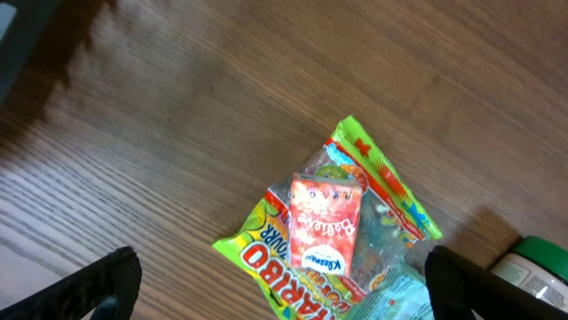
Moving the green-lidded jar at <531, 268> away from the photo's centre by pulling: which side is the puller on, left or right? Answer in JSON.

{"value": "right"}

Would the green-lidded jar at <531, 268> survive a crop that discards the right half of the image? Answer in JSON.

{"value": "no"}

